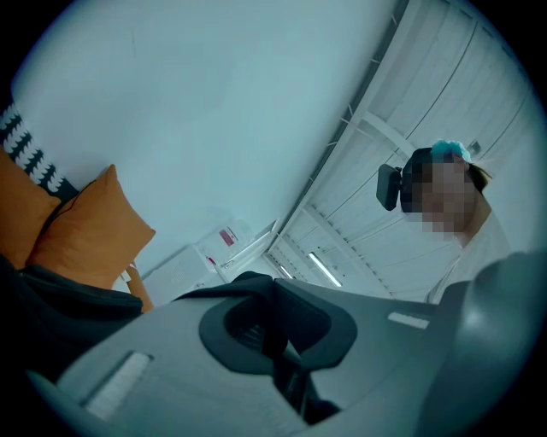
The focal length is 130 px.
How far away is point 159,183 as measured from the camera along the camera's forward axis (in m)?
0.479

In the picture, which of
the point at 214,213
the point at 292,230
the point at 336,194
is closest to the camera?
the point at 214,213

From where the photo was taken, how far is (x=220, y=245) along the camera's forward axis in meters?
1.085

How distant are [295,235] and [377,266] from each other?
2.443m

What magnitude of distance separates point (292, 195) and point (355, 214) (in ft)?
3.876

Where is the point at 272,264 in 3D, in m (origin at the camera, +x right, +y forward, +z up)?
(-0.022, 6.654, -2.577)

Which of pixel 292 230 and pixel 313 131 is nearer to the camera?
pixel 313 131

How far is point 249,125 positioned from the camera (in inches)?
24.12

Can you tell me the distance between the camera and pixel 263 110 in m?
0.588

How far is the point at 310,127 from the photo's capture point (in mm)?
1016

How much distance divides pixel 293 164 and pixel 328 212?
1551mm

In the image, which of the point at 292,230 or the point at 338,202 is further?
the point at 292,230

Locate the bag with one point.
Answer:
[247, 287]

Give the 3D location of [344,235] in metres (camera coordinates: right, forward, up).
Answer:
(1.498, 2.494, -0.400)

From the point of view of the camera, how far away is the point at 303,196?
8.383ft

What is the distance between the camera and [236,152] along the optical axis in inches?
27.79

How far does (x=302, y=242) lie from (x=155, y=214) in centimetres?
385.8

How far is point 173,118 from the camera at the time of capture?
33.6 cm
